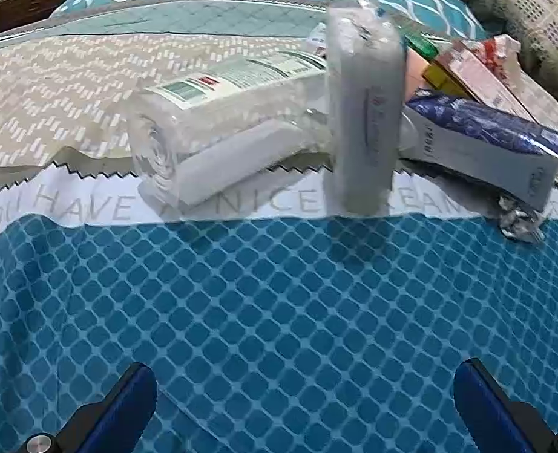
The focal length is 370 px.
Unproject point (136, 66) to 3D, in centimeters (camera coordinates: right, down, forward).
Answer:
(-15.1, -17.0, 34.6)

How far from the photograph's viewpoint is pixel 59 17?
1.519 ft

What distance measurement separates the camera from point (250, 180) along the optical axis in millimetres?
235

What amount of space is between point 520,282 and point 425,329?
8.6cm

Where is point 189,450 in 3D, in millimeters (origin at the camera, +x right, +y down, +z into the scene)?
(-39, 91, 131)

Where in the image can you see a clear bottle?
(221, 125)

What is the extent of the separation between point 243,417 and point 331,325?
0.06m

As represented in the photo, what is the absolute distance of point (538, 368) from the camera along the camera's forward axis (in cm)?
16.3

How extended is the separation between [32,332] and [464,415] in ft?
0.63

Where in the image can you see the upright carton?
(367, 107)

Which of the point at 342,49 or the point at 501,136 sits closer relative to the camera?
the point at 342,49

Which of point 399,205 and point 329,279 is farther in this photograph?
point 399,205

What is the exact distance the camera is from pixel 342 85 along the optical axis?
6.12 inches

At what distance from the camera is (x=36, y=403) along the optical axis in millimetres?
131

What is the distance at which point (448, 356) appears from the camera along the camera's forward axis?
0.17m

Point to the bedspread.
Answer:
[293, 318]

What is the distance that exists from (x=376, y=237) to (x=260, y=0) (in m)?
0.44

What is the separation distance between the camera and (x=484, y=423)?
79mm

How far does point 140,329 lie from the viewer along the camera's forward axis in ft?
0.53
